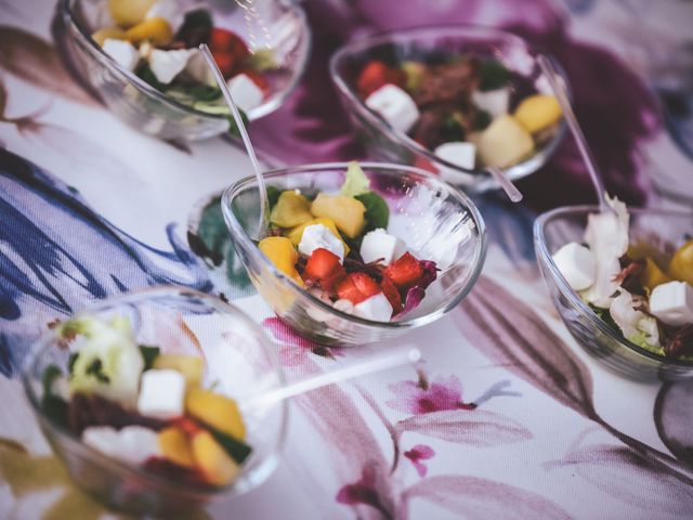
Quick check: width of the glass bowl at <409, 219> (inches)?
4.3
Quick check: width of the small glass bowl with salad at <158, 400> (inches)?
3.7
Which one is less deep in the scene, the small glass bowl with salad at <158, 400> or the glass bowl at <409, 219>?
small glass bowl with salad
How long is the white cheese cube at <123, 442> from one end to the other (inches)?
1.0
